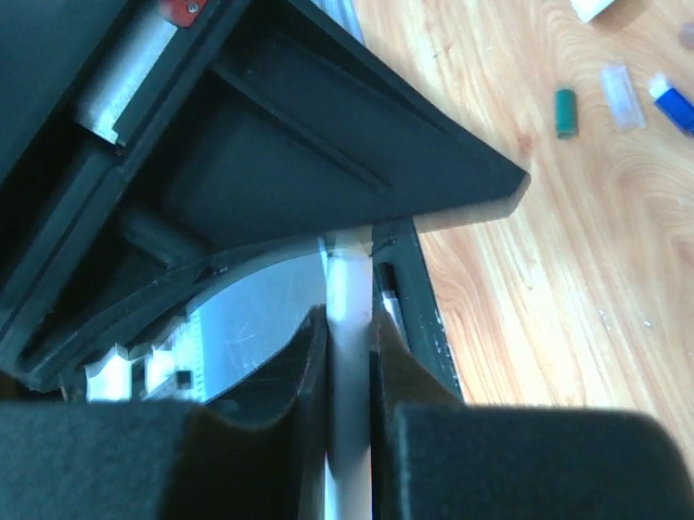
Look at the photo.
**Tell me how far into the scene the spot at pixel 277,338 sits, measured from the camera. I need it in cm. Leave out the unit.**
55.6

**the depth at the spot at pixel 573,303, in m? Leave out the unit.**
0.282

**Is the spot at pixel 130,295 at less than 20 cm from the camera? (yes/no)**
yes

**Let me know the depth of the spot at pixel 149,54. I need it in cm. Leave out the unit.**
9.4

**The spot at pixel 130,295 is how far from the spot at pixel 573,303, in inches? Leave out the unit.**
10.3

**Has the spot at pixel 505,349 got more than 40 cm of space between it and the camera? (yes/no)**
no

